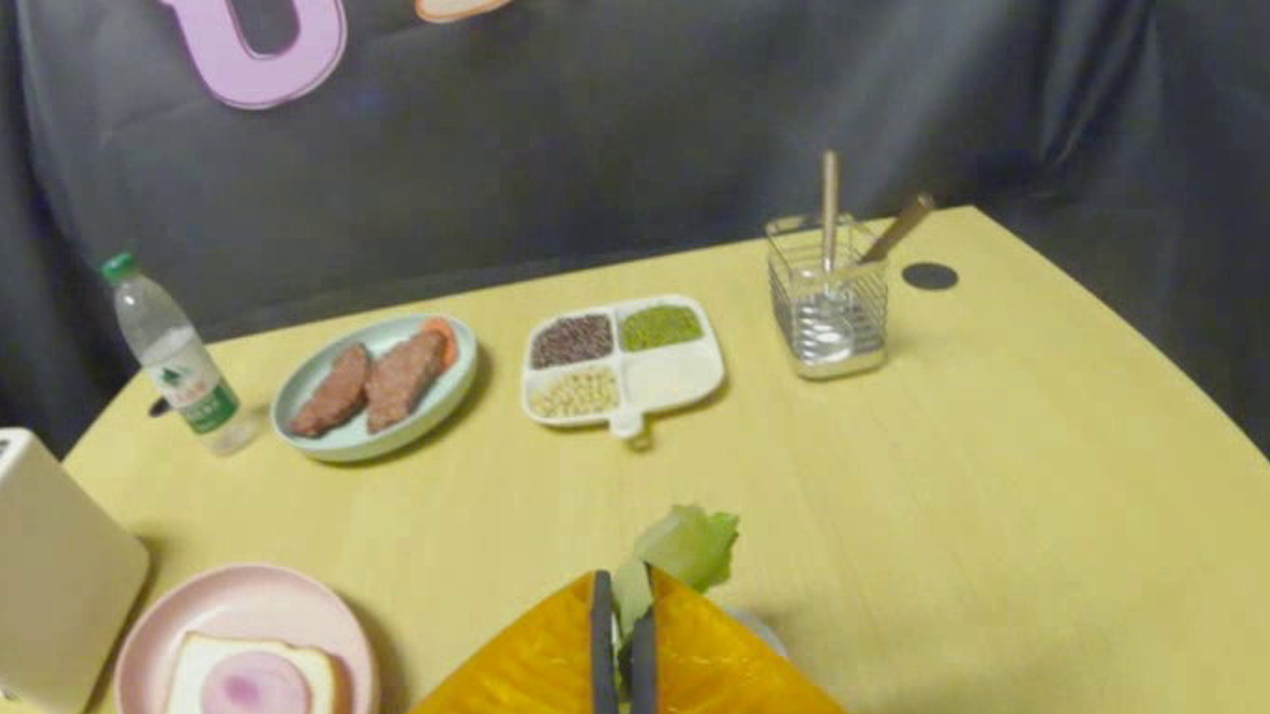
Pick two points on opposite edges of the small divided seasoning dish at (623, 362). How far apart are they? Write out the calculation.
Physical size ≈ 16.9 cm
Edge pixels: (521, 386), (720, 354)
Size in pixels = √((720 - 521)² + (386 - 354)²) = 202 px
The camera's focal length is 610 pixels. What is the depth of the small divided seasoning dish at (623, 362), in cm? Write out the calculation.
Distance from the camera = focal length × physical size / size in pixels = 610 × 16.9 / 202 = 51.0 cm
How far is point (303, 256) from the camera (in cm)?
79.5
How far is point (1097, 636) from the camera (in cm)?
21.0
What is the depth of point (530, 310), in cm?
67.2
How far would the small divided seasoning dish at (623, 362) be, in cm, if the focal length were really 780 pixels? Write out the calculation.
Distance from the camera = focal length × physical size / size in pixels = 780 × 16.9 / 202 = 65.3 cm
